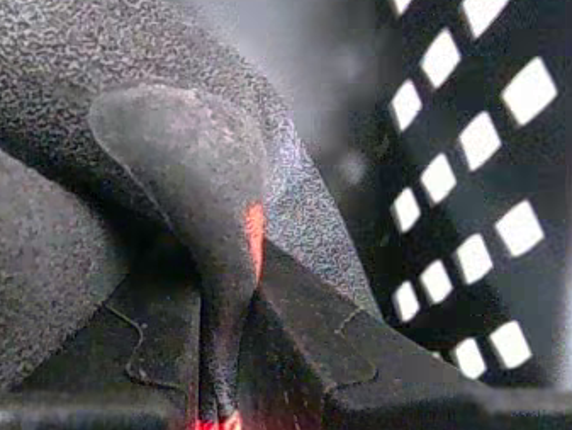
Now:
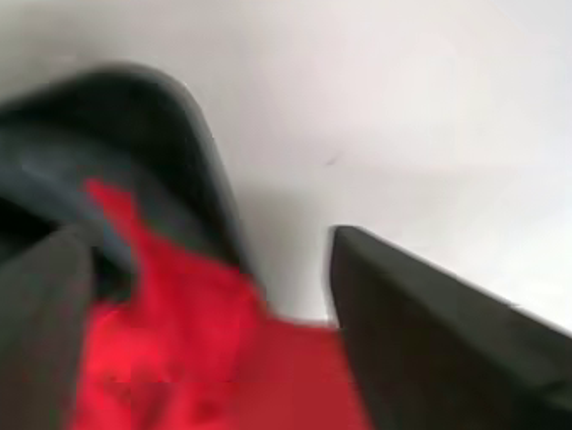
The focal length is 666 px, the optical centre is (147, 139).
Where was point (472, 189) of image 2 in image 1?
out of view
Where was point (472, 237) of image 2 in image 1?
out of view
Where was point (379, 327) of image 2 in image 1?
on the gripper
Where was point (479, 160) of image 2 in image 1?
out of view
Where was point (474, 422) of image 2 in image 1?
on the gripper
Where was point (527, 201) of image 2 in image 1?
out of view
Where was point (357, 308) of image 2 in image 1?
on the gripper
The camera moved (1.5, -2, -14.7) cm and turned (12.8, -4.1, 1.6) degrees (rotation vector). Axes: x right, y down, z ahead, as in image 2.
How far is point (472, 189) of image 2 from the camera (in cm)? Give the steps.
In image 1: out of view, so can't triangulate
Depth: about 29.1 cm
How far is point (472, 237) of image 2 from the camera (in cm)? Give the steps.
In image 1: out of view, so can't triangulate
Depth: about 29.5 cm
